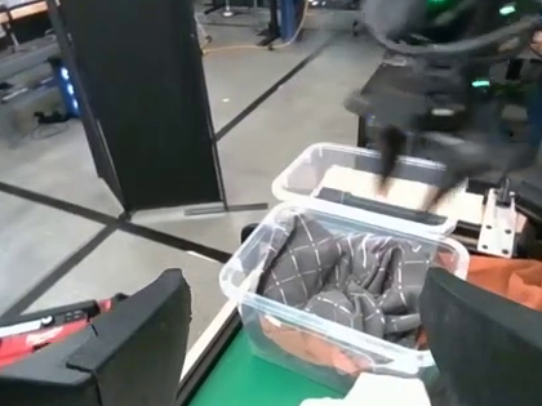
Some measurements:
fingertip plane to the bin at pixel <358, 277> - 37.0 cm
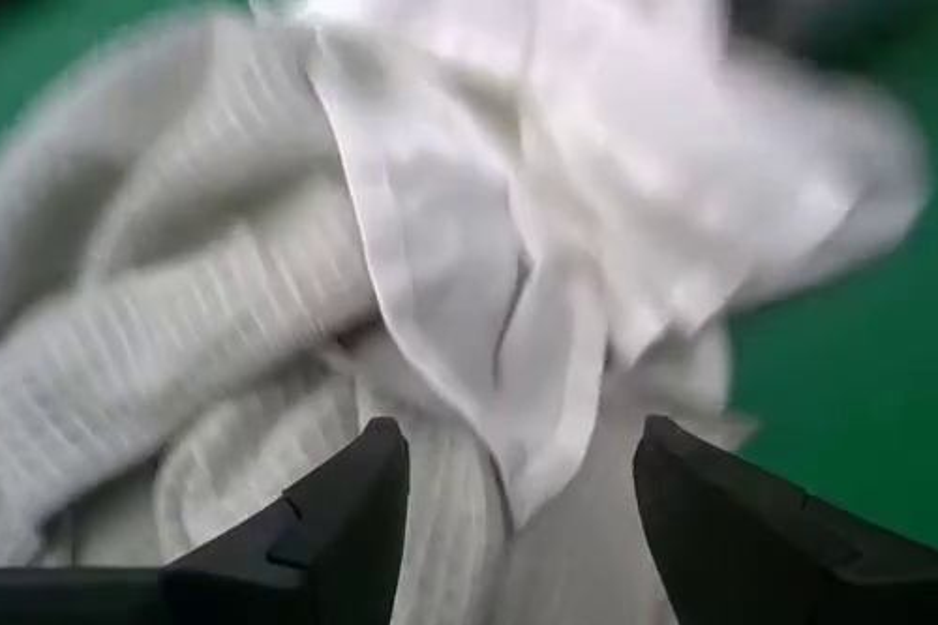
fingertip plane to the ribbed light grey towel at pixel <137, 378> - 7.6 cm
